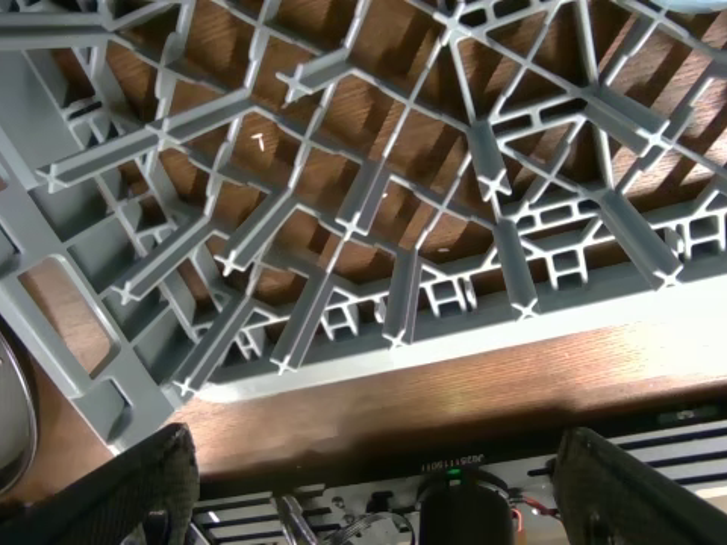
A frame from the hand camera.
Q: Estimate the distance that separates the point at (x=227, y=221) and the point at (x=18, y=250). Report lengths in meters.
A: 0.105
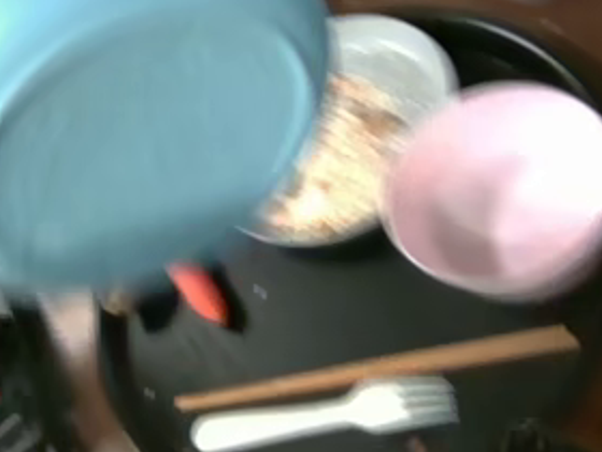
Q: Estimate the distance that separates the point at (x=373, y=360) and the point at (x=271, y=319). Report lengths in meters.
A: 0.077
